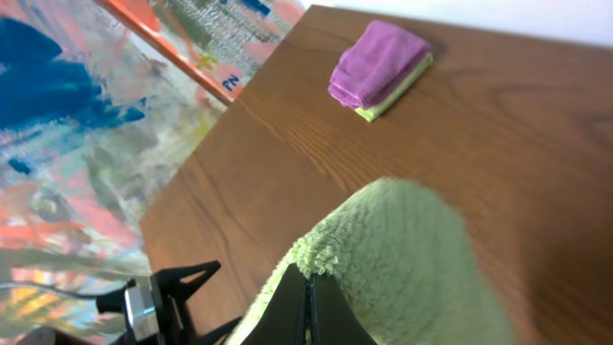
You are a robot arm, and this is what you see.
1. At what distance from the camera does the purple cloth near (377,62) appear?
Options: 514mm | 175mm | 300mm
514mm
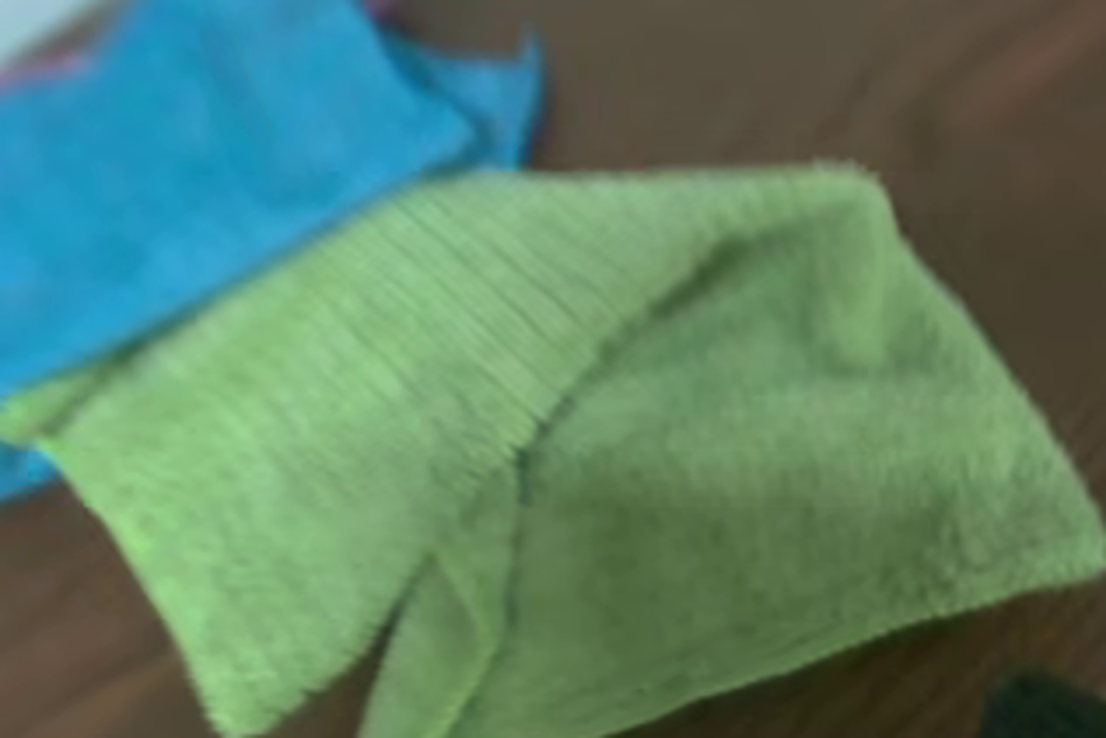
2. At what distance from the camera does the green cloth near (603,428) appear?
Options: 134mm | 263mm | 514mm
263mm
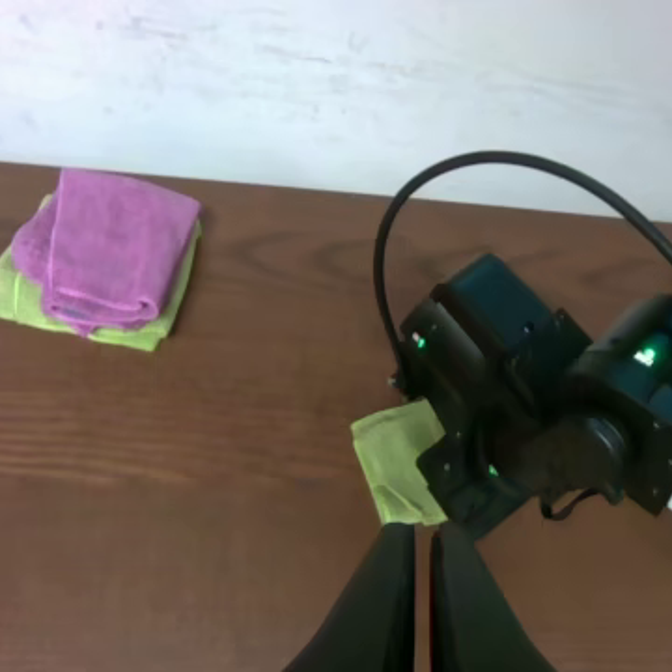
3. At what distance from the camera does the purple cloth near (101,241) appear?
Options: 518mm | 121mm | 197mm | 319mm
518mm
